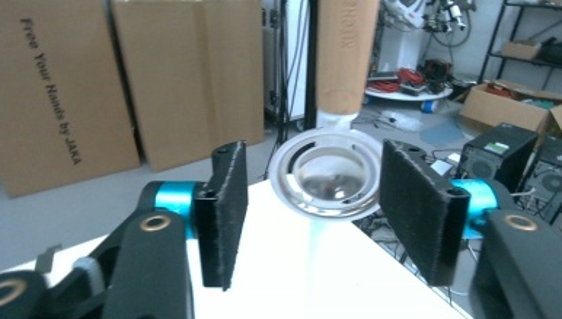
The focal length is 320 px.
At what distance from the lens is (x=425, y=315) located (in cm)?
38.8

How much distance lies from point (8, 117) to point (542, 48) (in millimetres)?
3252

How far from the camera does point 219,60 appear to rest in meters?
1.742

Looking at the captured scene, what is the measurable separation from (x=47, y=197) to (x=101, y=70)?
2.300ft

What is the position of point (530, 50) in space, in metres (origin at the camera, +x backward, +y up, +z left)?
(-2.266, 0.796, -1.818)

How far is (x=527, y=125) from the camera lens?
1925 millimetres

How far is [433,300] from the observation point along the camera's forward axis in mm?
408

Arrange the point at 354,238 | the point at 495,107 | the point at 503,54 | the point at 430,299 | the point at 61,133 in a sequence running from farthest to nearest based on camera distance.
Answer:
the point at 503,54, the point at 495,107, the point at 61,133, the point at 354,238, the point at 430,299

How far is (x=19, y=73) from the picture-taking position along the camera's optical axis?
1364 mm

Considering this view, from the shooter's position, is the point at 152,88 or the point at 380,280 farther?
the point at 152,88

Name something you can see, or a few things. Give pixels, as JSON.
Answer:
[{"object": "tan wooden handle", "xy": [348, 45]}]

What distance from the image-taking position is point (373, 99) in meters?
2.874

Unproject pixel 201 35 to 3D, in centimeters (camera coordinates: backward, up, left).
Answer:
(-163.3, 64.4, 41.3)

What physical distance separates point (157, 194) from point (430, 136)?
243.3 centimetres

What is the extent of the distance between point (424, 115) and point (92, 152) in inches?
92.81

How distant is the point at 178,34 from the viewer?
5.144 feet

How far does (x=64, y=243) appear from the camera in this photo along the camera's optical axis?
133.5cm
